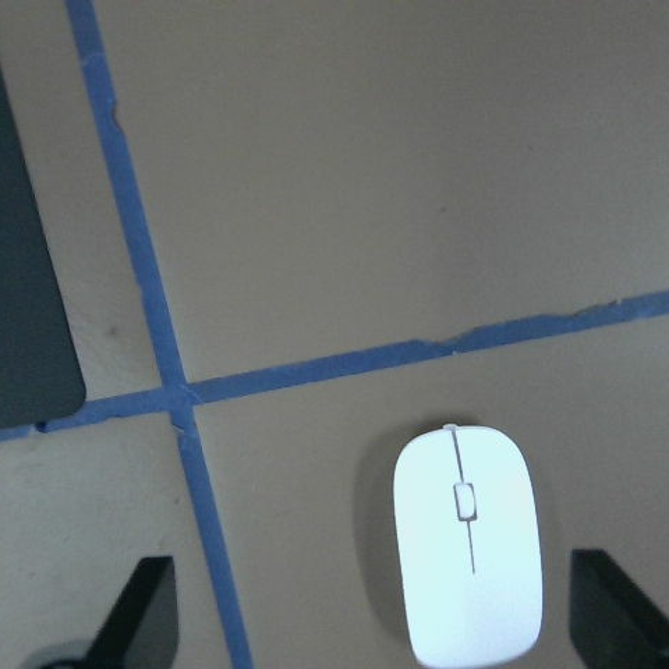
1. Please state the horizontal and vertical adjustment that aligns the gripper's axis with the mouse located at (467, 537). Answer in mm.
Right: 48 millimetres and down: 38 millimetres
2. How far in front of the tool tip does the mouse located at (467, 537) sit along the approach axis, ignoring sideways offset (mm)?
104 millimetres
